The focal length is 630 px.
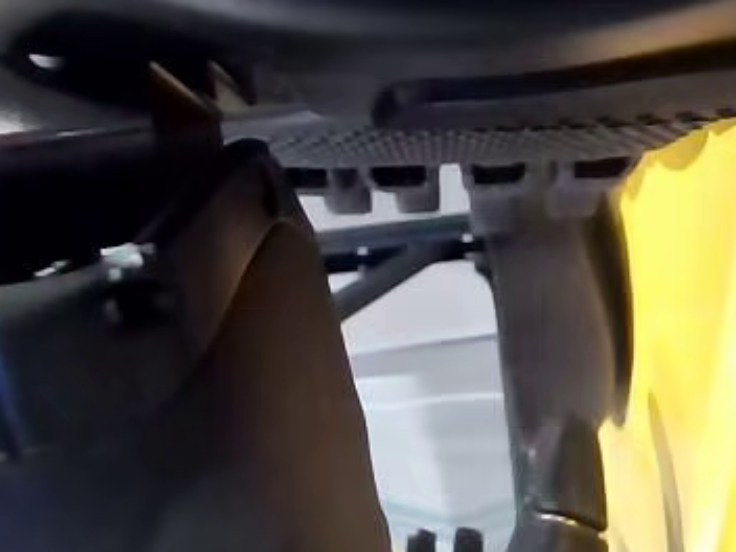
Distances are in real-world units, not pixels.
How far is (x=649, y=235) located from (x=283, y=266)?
0.453 feet

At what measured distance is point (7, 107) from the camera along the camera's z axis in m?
0.061

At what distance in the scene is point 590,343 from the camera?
0.538 feet

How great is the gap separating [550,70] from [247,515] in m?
0.051

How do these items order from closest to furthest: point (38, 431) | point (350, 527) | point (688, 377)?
point (38, 431), point (350, 527), point (688, 377)

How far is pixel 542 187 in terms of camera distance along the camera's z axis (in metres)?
0.097

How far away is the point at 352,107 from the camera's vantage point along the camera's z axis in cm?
6.8

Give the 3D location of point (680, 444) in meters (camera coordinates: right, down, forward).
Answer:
(0.084, 0.045, 0.169)

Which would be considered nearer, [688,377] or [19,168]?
[19,168]

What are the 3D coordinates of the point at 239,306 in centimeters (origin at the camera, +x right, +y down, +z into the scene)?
(-1.3, 0.3, 6.4)

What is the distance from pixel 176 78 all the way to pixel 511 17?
3.3cm

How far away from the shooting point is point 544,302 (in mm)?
163

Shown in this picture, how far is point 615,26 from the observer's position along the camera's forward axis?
5.2 centimetres

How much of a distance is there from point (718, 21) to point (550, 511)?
14.4 centimetres

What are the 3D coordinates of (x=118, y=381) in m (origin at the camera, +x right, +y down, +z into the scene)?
(-0.020, 0.009, 0.052)

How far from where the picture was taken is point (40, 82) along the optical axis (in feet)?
0.200

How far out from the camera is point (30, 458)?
5.0 cm

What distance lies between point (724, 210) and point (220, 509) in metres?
0.119

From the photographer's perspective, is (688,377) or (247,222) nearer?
(247,222)

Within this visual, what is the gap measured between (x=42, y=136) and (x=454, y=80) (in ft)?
0.130

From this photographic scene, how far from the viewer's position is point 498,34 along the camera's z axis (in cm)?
5.3

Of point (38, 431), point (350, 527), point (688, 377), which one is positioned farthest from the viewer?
point (688, 377)

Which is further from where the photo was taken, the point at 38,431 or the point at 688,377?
the point at 688,377
